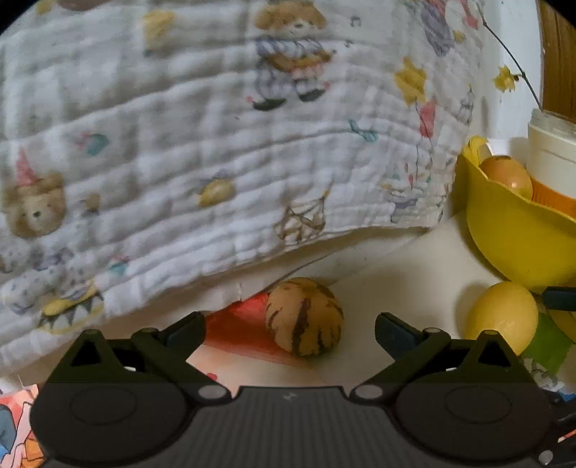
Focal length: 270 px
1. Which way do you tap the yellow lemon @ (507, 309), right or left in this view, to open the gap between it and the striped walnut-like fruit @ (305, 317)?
Right.
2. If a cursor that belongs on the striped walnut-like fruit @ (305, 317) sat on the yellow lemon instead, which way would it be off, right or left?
Right.
